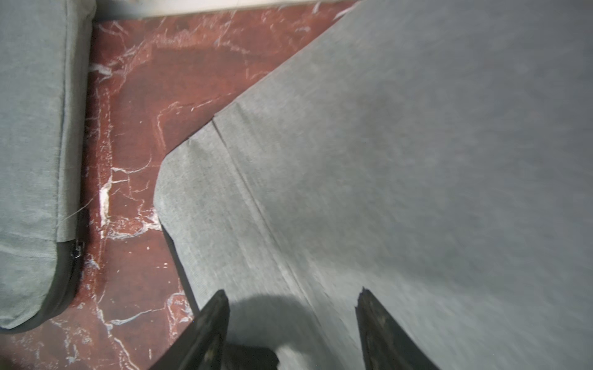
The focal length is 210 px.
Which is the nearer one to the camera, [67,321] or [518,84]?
[518,84]

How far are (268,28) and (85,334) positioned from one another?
30.8 cm

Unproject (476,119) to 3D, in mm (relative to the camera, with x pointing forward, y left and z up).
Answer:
(105, -93, 30)

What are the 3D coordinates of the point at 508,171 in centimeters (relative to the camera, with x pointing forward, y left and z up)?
(10.2, -10.6, 0.5)

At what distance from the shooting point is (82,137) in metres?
0.195

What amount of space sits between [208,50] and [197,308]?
0.608 ft

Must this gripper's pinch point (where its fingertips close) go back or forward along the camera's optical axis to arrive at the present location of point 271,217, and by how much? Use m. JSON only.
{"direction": "forward", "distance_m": 0.033}

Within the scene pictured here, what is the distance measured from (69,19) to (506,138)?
1.054ft

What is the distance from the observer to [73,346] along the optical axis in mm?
201

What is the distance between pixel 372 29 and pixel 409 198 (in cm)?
9.3

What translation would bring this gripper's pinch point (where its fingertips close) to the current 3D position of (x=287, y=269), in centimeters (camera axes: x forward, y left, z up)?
(3.0, 0.4, 0.2)

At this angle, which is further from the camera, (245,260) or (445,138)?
(245,260)

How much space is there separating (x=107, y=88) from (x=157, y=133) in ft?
0.237

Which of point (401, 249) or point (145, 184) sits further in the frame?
point (145, 184)

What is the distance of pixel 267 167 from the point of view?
13.0cm

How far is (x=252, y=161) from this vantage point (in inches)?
5.21

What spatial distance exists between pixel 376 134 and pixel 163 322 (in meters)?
0.219

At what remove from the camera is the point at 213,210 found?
0.137 meters

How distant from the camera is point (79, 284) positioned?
20.1 centimetres

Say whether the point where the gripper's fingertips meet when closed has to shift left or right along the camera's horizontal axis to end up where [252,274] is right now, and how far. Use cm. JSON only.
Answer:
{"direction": "left", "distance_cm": 2.5}

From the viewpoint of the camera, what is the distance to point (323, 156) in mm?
123

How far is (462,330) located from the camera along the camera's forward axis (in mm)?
105

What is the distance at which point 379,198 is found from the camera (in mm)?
115

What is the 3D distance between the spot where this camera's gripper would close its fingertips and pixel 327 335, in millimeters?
42

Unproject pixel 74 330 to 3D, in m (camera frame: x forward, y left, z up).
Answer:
(0.201, 0.210, -0.134)
